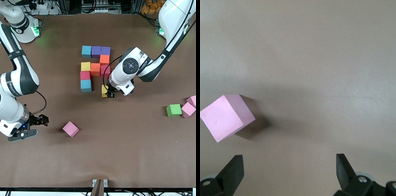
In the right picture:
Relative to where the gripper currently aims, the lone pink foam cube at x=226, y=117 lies 11.6 centimetres left and 1.5 centimetres up.
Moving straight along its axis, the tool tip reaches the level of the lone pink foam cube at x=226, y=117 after 11.0 centimetres.
